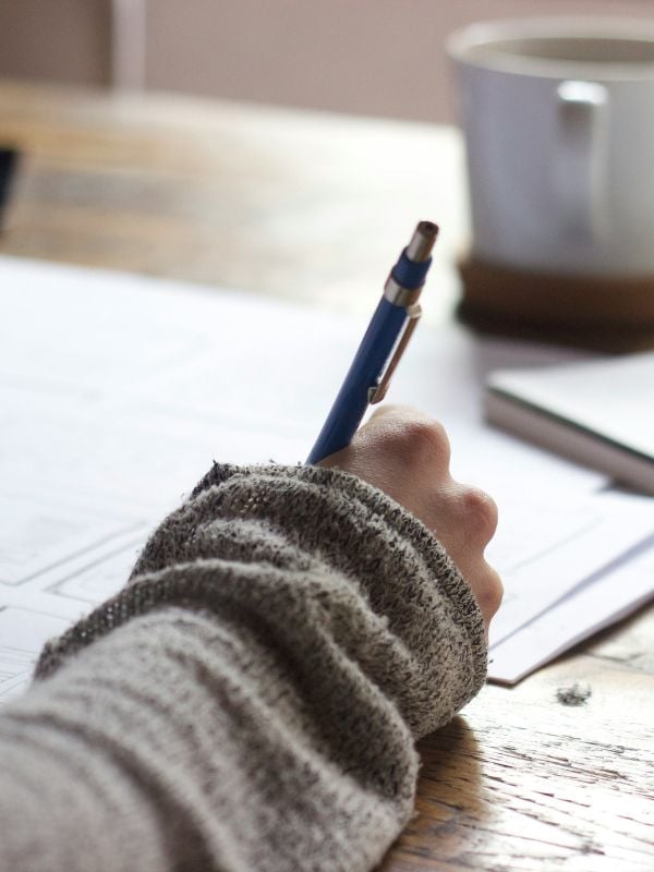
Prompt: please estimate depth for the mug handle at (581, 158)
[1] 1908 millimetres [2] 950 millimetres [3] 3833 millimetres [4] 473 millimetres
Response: [2] 950 millimetres

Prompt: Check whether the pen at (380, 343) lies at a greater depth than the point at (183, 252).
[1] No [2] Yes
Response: [1] No

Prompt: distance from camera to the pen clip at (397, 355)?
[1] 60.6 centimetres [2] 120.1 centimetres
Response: [1] 60.6 centimetres

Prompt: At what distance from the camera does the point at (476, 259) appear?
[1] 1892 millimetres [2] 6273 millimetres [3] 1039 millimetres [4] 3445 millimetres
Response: [3] 1039 millimetres

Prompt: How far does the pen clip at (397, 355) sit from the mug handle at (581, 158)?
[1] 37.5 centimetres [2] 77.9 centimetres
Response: [1] 37.5 centimetres

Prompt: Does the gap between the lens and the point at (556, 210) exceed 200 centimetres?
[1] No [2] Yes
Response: [1] No

